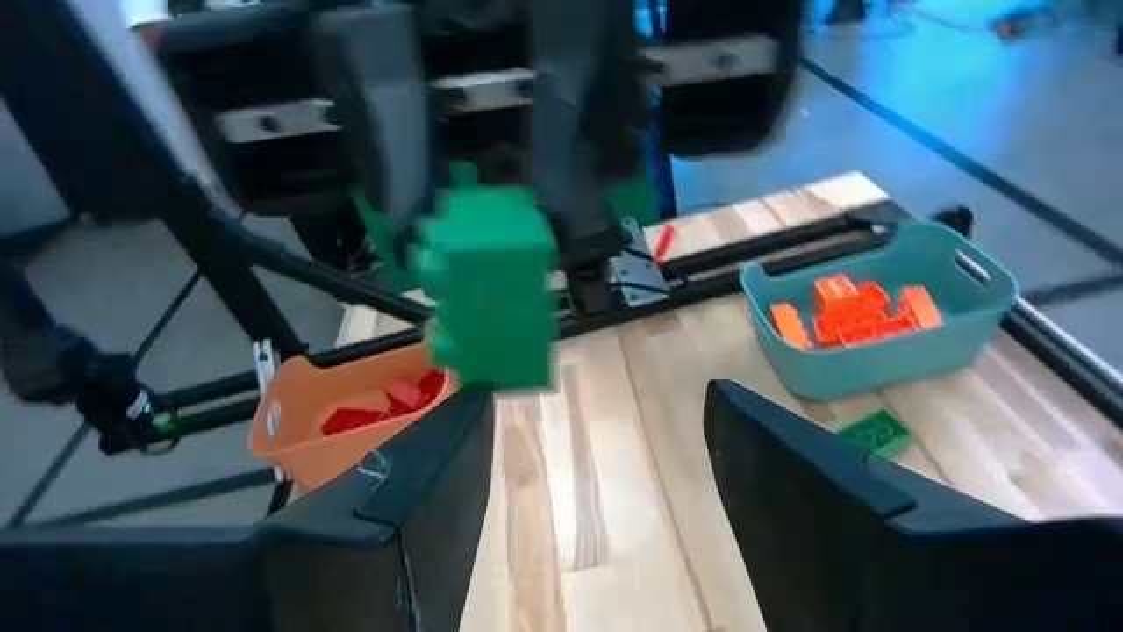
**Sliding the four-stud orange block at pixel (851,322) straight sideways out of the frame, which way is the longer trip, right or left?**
Left.

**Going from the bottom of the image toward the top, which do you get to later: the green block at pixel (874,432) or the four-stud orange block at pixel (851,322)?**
The four-stud orange block.

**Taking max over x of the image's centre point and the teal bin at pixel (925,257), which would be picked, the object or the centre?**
The object.

